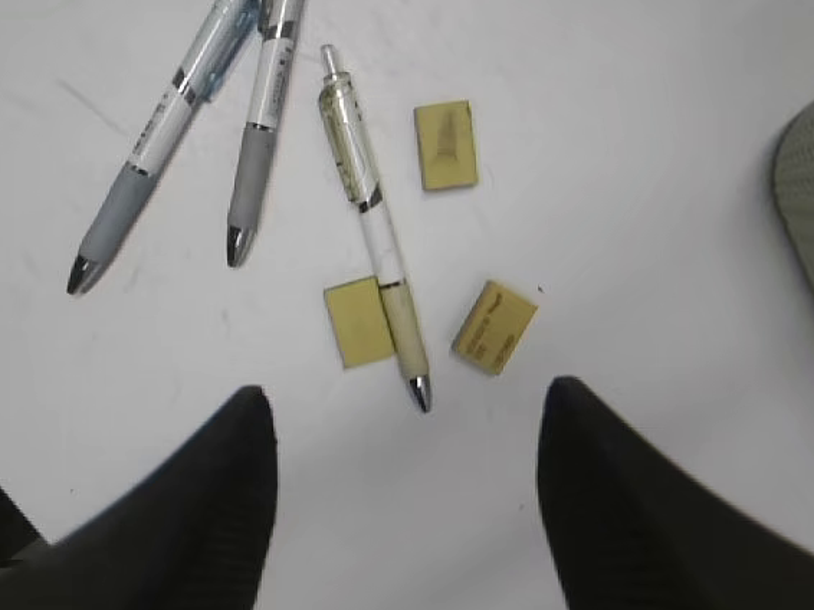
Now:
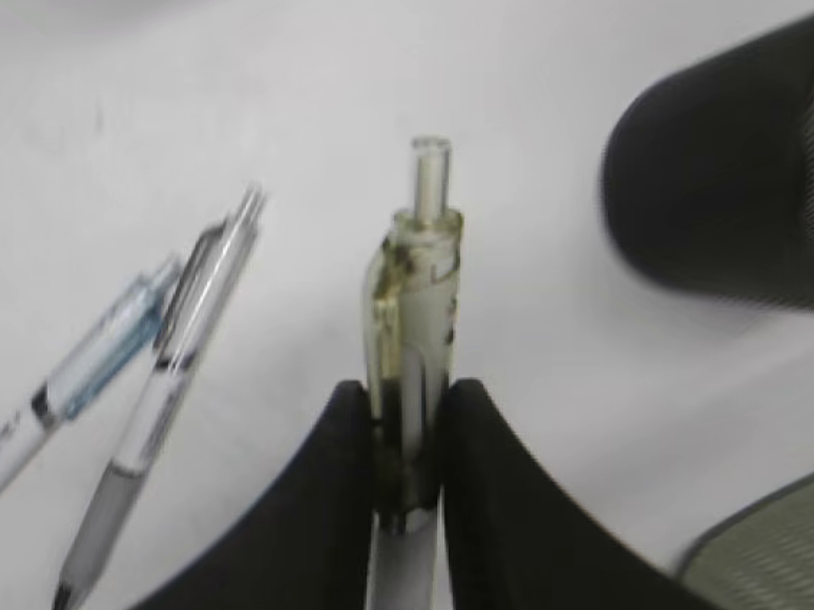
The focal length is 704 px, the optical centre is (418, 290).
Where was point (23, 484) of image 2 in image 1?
[182, 162]
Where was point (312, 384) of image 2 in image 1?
[392, 44]
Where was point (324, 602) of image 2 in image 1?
on the gripper
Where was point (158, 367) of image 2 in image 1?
[266, 37]
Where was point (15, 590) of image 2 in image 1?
[193, 252]
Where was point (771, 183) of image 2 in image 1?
out of view
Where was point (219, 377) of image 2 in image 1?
[315, 49]
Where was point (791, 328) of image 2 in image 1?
out of view
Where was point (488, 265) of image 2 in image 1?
out of view
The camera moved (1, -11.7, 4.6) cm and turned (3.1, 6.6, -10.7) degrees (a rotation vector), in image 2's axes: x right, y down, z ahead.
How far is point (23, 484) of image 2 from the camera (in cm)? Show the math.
Match in image 1: (182, 162)
Lens distortion: small
Corrected for the turn = (182, 162) rotated by (-3.1, -6.6, 10.7) degrees = (117, 145)
Disparity in y = 145 − 484 = -339 px
Pixels from centre = 145 − 290 = -145 px
Depth = (focal length × move down − pixels from centre × move ahead) ÷ disparity = (704 × (-11.7) − (-145) × 4.6) ÷ (-339) = (-8236.8 − (-667)) ÷ (-339) = -7569.8 ÷ (-339) = 22.3 cm
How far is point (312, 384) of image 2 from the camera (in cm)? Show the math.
Match in image 1: (392, 44)
Lens distortion: small
Corrected for the turn = (392, 44) rotated by (-3.1, -6.6, 10.7) degrees = (354, 76)
Disparity in y = 76 − 384 = -308 px
Pixels from centre = 76 − 290 = -214 px
Depth = (focal length × move down − pixels from centre × move ahead) ÷ disparity = (704 × (-11.7) − (-214) × 4.6) ÷ (-308) = (-8236.8 − (-984.4)) ÷ (-308) = -7252.4 ÷ (-308) = 23.5 cm
